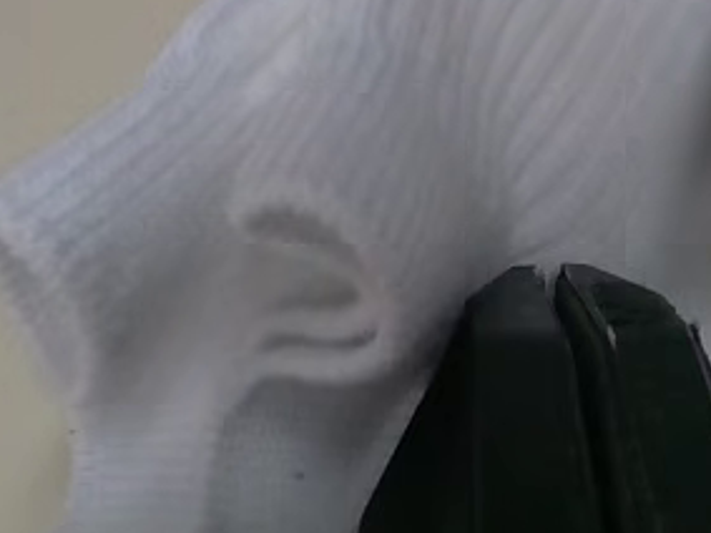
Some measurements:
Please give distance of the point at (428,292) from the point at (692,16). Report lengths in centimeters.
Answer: ~3.6 centimeters
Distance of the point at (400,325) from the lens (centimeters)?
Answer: ~7.7 centimeters
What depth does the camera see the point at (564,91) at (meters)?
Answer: ~0.087 meters
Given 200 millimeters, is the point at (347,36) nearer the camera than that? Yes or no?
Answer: yes
